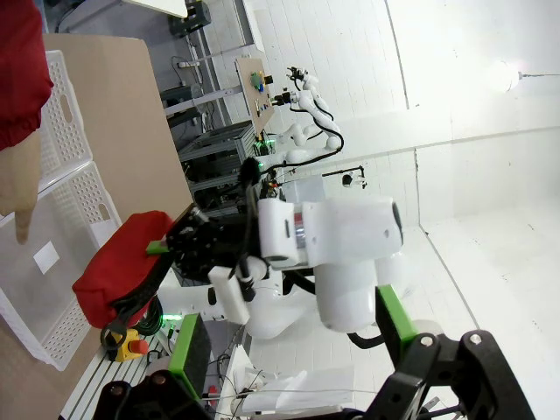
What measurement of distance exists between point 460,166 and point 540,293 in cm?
208.8

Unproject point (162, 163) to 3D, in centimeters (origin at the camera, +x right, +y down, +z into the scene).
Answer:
(-34.7, -15.0, 87.9)

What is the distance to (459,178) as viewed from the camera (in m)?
3.87

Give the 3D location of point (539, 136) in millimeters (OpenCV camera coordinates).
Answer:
(3729, -1119, 3402)

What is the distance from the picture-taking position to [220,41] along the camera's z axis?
3615mm

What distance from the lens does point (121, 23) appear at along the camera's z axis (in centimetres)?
204.0

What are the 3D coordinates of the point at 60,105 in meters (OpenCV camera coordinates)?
(-0.382, -0.189, 0.436)

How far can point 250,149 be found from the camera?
2.61 m

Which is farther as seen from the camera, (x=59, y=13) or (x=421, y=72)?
(x=421, y=72)

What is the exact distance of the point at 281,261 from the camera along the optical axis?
1.222 feet

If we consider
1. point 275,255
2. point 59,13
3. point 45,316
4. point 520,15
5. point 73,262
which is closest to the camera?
point 275,255

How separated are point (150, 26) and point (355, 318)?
316.5 centimetres

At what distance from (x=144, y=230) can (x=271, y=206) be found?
8.85 inches

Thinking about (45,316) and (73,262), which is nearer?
(45,316)

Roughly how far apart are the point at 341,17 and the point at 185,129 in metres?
2.25

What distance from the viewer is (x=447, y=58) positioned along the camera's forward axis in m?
3.24

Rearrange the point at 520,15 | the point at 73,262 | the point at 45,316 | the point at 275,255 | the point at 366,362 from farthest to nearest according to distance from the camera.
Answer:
the point at 520,15 > the point at 366,362 > the point at 73,262 > the point at 45,316 > the point at 275,255

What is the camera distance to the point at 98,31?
1.74m

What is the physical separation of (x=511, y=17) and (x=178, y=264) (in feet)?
15.72

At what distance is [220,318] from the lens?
882 millimetres

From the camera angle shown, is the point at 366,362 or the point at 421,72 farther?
the point at 421,72

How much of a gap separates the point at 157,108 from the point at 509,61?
439.1cm

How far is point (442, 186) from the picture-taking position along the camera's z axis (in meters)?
3.96
